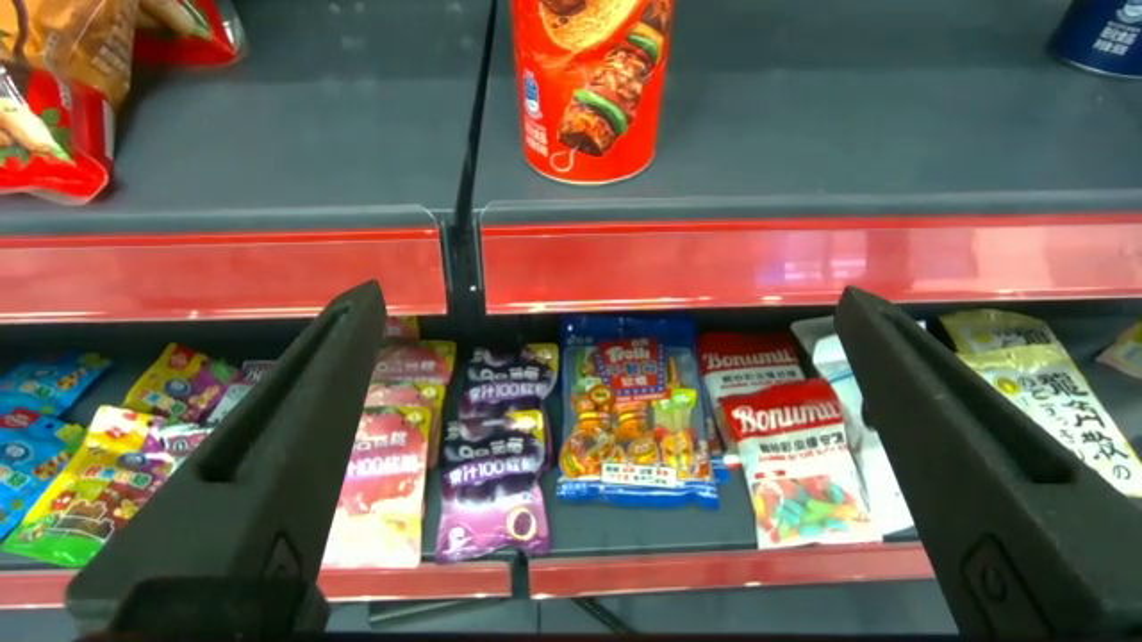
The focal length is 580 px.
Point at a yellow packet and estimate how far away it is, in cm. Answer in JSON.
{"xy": [985, 330], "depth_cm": 65.1}
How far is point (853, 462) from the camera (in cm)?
56.3
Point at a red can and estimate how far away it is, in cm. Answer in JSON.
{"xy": [593, 43], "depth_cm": 19.8}
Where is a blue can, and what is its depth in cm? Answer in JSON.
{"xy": [1096, 41], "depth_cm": 30.8}
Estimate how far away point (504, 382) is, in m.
0.612
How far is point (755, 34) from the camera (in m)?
0.333
